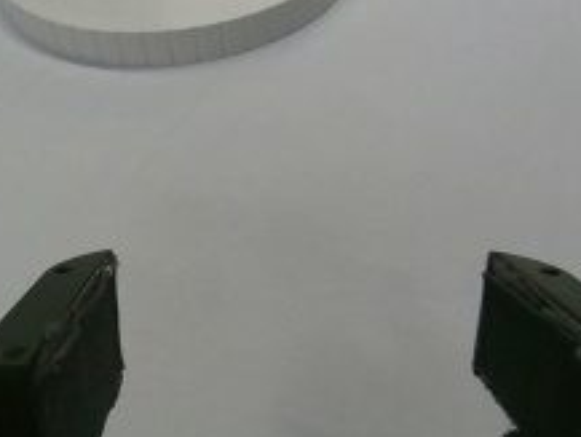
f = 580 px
<question>Which one's further back, the surface at column 456, row 430 or the surface at column 368, row 237?</question>
<answer>The surface at column 368, row 237.</answer>
<question>Does the surface at column 424, row 6 appear deeper in the image than the surface at column 317, row 194? Answer yes or no.</question>
<answer>Yes.</answer>
<question>Tell me if the surface at column 212, row 199 is beyond 10 centimetres from the camera. Answer yes or no.</question>
<answer>Yes.</answer>
<question>Find out if the surface at column 301, row 132 is farther than 40 centimetres from the camera
Answer yes or no.</question>
<answer>No.</answer>
